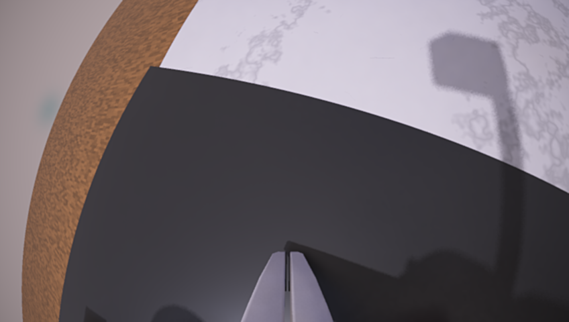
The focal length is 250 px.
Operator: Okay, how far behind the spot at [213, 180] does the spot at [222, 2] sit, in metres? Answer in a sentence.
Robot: How much farther the spot at [222, 2] is than the spot at [213, 180] from the camera: 0.079 m.
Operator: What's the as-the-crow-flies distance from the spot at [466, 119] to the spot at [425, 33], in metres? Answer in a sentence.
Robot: The 3D distance between the spot at [466, 119] and the spot at [425, 33] comes to 0.070 m.
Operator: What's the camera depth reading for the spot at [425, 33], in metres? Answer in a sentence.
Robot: The distance between the lens and the spot at [425, 33] is 0.140 m.
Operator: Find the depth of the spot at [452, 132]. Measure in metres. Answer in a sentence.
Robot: The camera is separated from the spot at [452, 132] by 0.117 m.
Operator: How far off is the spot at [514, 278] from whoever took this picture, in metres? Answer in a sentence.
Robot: The estimated depth of the spot at [514, 278] from the camera is 0.079 m.
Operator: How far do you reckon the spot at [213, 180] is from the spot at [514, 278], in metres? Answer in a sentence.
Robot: The distance separating the spot at [213, 180] and the spot at [514, 278] is roughly 0.193 m.
